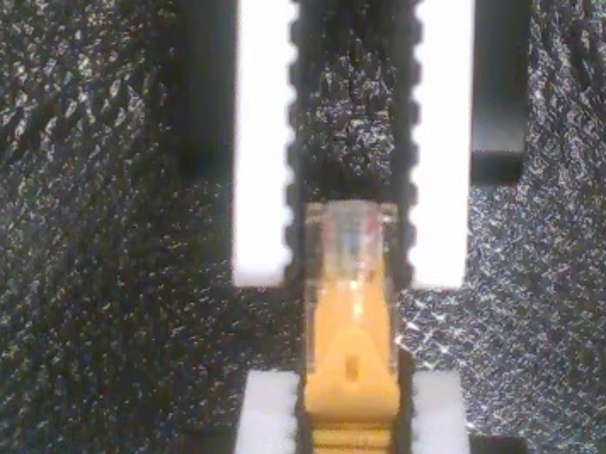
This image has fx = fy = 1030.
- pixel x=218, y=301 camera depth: 16.8 in
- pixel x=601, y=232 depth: 16.7 in
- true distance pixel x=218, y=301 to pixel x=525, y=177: 5.3 in
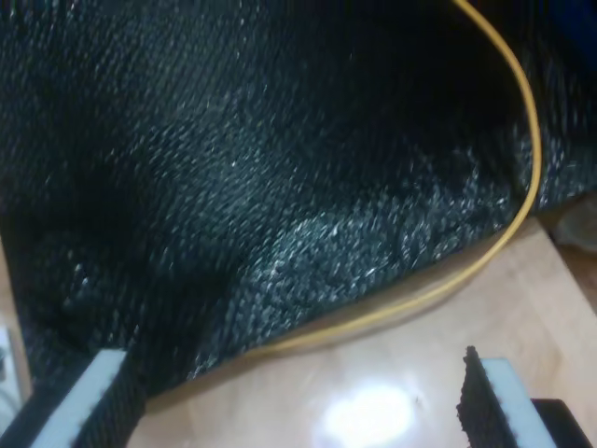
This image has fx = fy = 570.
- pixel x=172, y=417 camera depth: 15.5 in
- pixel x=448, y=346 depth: 16.2 in
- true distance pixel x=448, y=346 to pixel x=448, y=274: 2.1 in
